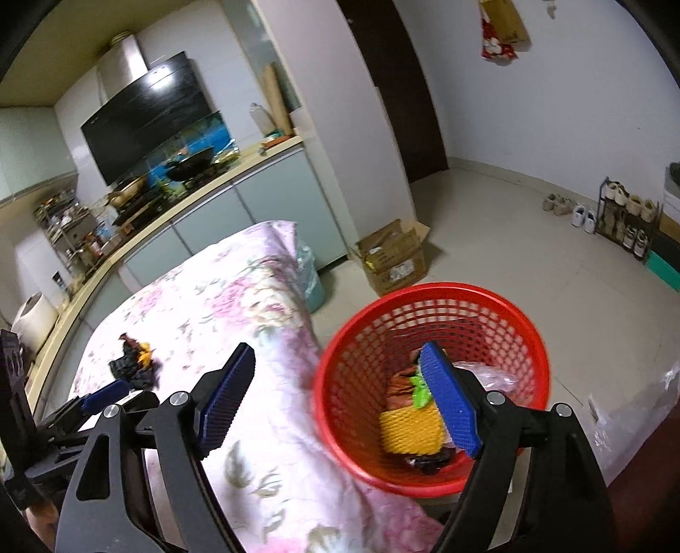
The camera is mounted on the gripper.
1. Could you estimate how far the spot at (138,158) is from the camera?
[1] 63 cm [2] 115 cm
2
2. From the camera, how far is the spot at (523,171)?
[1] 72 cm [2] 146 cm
2
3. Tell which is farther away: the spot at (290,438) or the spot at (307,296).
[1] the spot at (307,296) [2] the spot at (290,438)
1
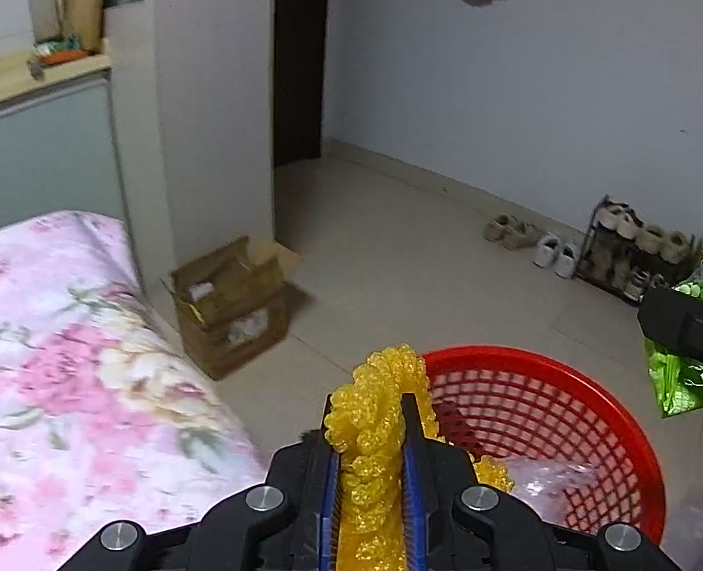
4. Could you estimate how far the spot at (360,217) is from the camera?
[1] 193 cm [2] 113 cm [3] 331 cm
1
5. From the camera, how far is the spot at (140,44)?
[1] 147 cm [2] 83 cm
2
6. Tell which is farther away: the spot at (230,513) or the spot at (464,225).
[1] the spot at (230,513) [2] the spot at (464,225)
2
